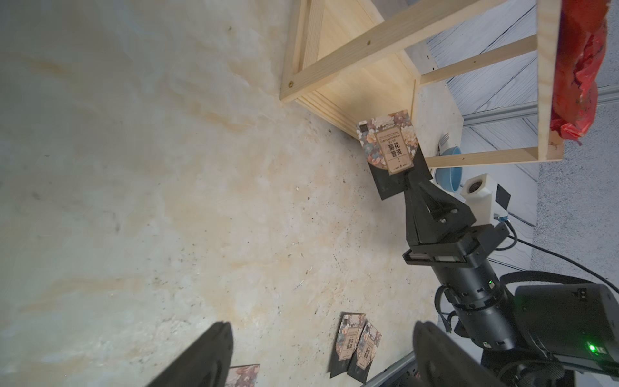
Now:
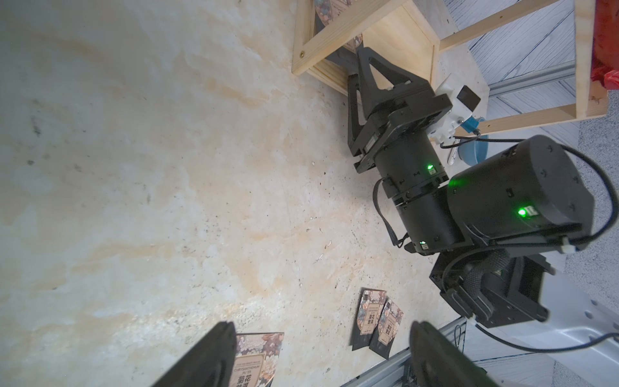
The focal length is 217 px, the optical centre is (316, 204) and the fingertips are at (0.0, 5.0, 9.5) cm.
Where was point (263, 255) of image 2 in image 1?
[241, 283]
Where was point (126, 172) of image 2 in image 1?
[93, 199]
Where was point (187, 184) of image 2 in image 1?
[162, 212]
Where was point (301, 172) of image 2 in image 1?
[285, 197]
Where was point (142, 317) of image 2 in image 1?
[100, 359]
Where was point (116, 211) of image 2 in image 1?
[79, 242]
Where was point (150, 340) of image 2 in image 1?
[108, 385]
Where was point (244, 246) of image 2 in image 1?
[221, 275]
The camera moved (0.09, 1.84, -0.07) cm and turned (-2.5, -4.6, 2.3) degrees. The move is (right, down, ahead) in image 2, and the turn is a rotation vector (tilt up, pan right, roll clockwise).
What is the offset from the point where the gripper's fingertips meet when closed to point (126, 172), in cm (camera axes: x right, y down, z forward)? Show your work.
In image 1: (93, 199)
Lens distortion: small
Without the rotation = (93, 199) rotated by (2.5, 4.6, -2.3) degrees = (126, 198)
Parallax in y = 198 - 172 = 26 px
Pixels from centre = 198 - 204 = -6 px
Depth = (focal length * move down - pixels from centre * move ahead) / parallax = (217 * 1.84 - (-6) * (-0.07)) / 26 = (399.28 - 0.42) / 26 = 398.86 / 26 = 15.3 cm
Right of the camera = (x - centre x) * depth / focal length = (126 - 316) * 15.3 / 217 = -13.4 cm
Down from the camera = (y - centre y) * depth / focal length = (172 - 204) * 15.3 / 217 = -2.3 cm
From the fingertips = (right, down, depth) - fingertips = (-13.4, -2.3, 15.3) - (0.0, 5.0, 9.5) = (-13.4, -7.3, 5.8) cm
Would closing now pinch that exact spot? no
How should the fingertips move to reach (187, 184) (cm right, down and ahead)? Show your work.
In image 1: (162, 212)
Lens distortion: small, but non-square pixels can throw off triangulation
Estimated depth ~ 18.5 cm
Right of the camera = (x - centre x) * depth / focal length = (187 - 316) * 18.5 / 217 = -11.0 cm
Down from the camera = (y - centre y) * depth / focal length = (184 - 204) * 18.5 / 217 = -1.7 cm
From the fingertips = (right, down, depth) - fingertips = (-11.0, -1.7, 18.5) - (0.0, 5.0, 9.5) = (-11.0, -6.7, 9.0) cm
Would closing now pinch that exact spot? no
